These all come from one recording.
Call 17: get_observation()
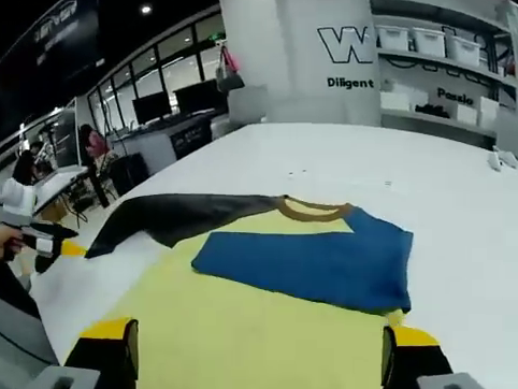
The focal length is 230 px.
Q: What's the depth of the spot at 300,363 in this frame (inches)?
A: 6.6 inches
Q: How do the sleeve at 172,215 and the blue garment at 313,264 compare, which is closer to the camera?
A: the blue garment
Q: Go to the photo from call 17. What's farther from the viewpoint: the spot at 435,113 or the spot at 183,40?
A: the spot at 183,40
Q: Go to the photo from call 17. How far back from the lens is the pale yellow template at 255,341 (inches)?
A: 7.7 inches
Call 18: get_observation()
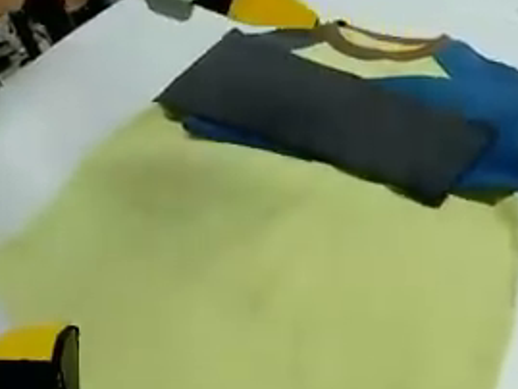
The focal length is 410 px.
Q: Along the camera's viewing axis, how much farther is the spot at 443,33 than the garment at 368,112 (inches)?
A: 2.2 inches
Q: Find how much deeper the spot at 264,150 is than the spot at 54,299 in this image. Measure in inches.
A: 2.0 inches
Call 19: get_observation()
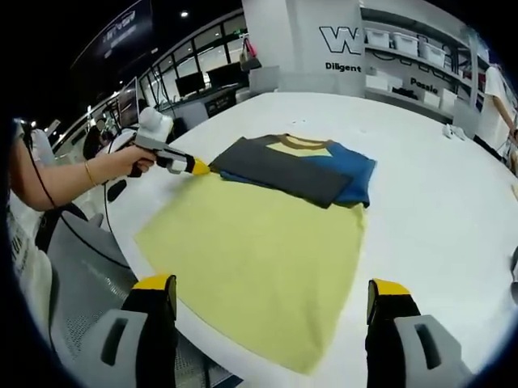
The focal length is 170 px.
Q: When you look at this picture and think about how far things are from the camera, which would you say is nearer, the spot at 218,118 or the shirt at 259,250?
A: the shirt at 259,250
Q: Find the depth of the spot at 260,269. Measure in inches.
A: 7.9 inches
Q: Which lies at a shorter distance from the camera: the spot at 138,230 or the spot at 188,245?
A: the spot at 188,245
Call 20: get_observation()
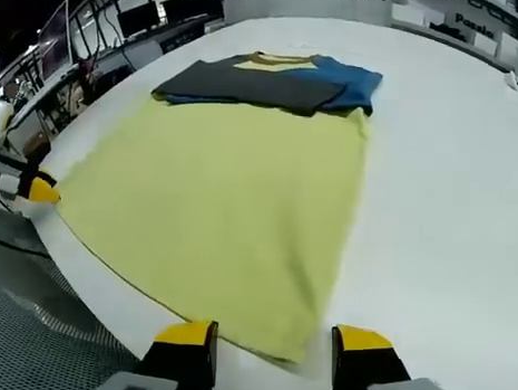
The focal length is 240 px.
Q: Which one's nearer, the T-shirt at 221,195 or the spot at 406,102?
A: the T-shirt at 221,195
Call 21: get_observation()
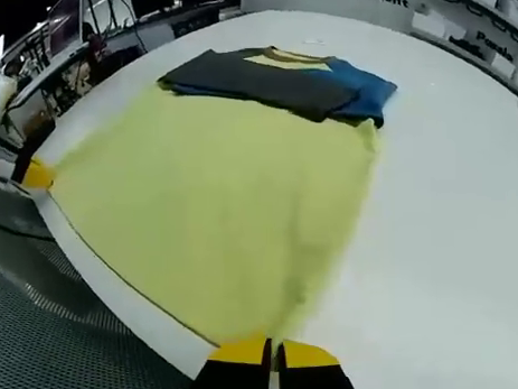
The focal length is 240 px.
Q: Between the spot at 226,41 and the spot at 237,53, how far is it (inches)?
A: 6.0 inches
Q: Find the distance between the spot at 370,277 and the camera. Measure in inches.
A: 5.3 inches
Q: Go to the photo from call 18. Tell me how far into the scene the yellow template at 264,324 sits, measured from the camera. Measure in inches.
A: 8.7 inches
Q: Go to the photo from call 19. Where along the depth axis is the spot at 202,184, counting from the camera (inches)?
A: 13.7 inches
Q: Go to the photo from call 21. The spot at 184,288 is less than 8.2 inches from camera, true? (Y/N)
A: Y
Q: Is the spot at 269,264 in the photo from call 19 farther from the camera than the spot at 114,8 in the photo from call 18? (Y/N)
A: N
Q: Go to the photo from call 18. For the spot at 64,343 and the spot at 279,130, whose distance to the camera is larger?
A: the spot at 279,130
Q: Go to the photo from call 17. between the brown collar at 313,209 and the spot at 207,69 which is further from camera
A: the spot at 207,69
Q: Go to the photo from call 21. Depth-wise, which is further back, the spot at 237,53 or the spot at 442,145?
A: the spot at 237,53
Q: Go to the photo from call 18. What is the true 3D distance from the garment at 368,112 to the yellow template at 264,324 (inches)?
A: 7.4 inches
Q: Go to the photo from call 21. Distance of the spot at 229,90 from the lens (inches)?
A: 11.2 inches
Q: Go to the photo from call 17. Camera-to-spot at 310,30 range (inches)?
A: 83.0 inches
